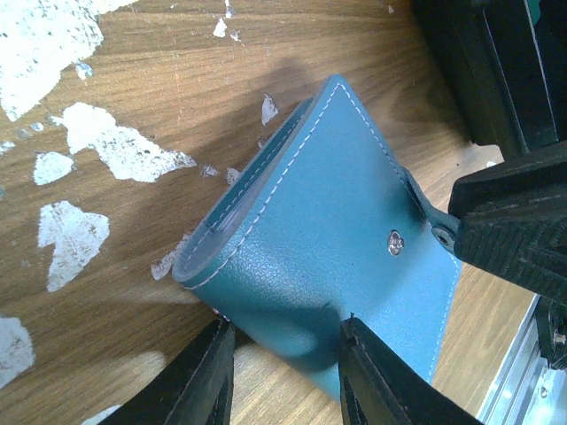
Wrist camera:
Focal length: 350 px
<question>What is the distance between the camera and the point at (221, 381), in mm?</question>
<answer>Around 87 millimetres.</answer>
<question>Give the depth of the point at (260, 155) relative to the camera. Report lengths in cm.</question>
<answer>Around 9.6 centimetres.</answer>
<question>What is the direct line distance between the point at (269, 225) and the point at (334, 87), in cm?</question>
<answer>Around 4.7 centimetres.</answer>
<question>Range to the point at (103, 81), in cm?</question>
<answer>Around 7.8 centimetres.</answer>
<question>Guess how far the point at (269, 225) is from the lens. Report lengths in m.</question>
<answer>Around 0.081 metres.</answer>
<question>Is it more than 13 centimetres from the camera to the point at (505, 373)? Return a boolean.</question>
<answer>True</answer>
